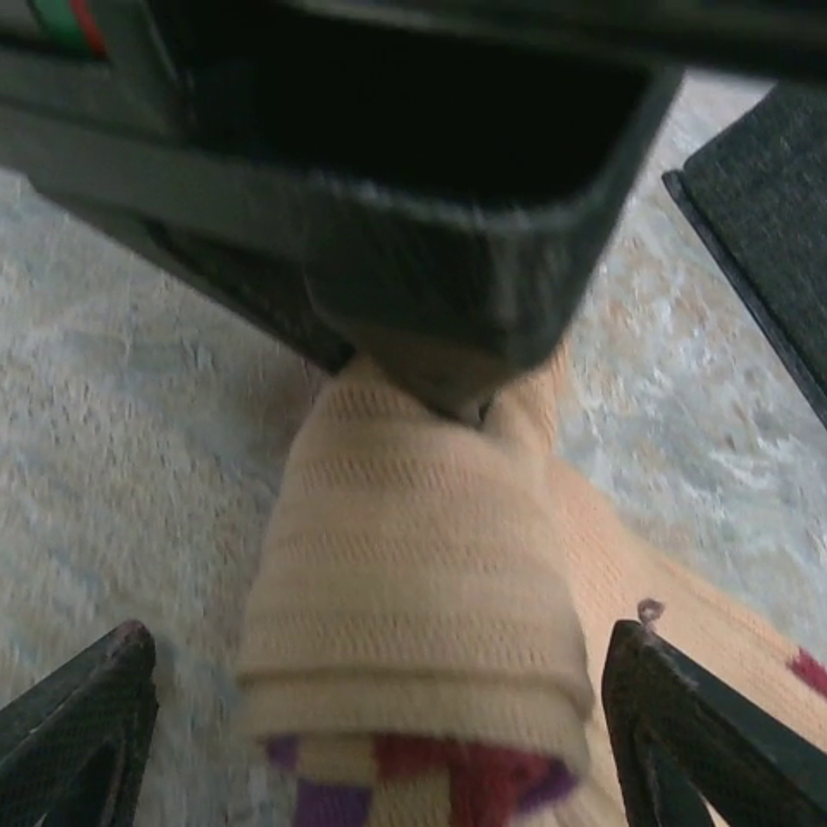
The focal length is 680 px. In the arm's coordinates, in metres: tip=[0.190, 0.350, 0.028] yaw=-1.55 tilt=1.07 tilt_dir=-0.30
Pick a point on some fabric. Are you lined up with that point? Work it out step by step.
Fabric: at (448, 578)
Going straight down, the gripper lands at: (379, 660)
Error right in the picture ≈ -0.003 m
Error up in the picture ≈ 0.005 m
Picture right, in the arm's axes = (cos(yaw), sin(yaw)) = (cos(-1.55), sin(-1.55)) = (0.021, -1.000)
Picture up, in the arm's axes = (-sin(yaw), cos(yaw)) = (1.000, 0.021)
Move = error right × picture right + error up × picture up = -0.003 × (0.021, -1.000) + 0.005 × (1.000, 0.021) = (0.005, 0.003) m
Goal = tip + move = (0.190, 0.350) + (0.005, 0.003) = (0.195, 0.353) m
Length of the move = √(0.005² + 0.003²) = 0.006 m
Lined up (within 0.02 m)? 0.006 < 0.02, so yes
